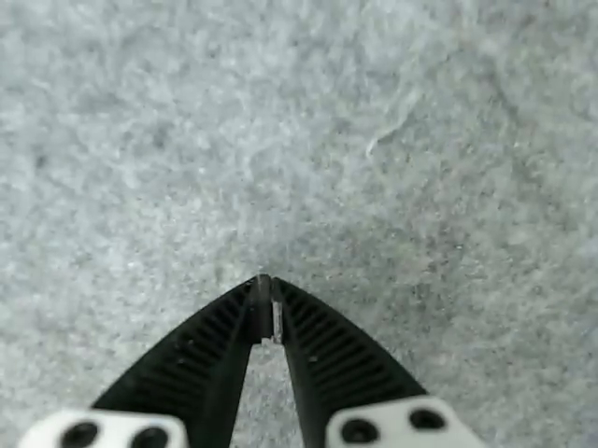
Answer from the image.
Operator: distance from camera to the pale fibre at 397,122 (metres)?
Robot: 0.115 m
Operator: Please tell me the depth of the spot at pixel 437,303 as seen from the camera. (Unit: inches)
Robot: 5.1 in
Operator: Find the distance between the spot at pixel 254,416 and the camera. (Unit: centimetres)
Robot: 13.6 cm
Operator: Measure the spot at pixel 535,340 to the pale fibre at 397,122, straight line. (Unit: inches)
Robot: 3.3 in
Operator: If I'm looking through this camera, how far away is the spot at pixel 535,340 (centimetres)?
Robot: 13.5 cm
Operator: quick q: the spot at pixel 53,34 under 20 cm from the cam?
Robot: yes
